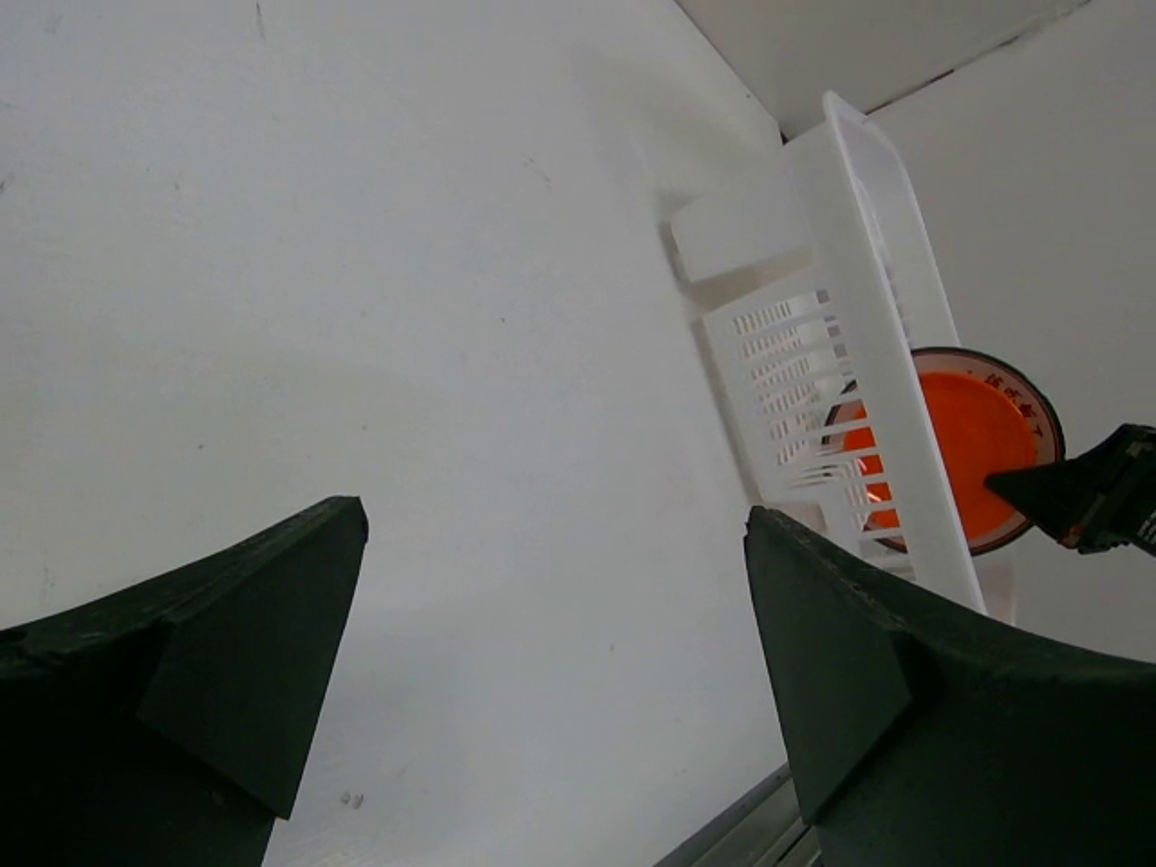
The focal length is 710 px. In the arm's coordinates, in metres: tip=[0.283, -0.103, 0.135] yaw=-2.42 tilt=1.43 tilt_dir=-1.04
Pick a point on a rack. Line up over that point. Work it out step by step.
Rack: at (884, 307)
Going straight down, the gripper lands at: (236, 600)
Gap right in the picture ≈ 0.293 m
Gap up in the picture ≈ 0.219 m
Picture right, in the arm's axes = (cos(yaw), sin(yaw)) = (cos(-2.42), sin(-2.42)) = (-0.751, -0.661)
Picture up, in the arm's axes = (-sin(yaw), cos(yaw)) = (0.661, -0.751)
Move = gap right · picture right + gap up · picture up = 0.293 · (-0.751, -0.661) + 0.219 · (0.661, -0.751) = (-0.075, -0.358) m
Goal = tip + move = (0.283, -0.103) + (-0.075, -0.358) = (0.208, -0.461) m
Length of the move = √((-0.075)² + (-0.358)²) = 0.366 m
Lined up before moving (within 0.02 m)? 0.366 ≥ 0.02, so no
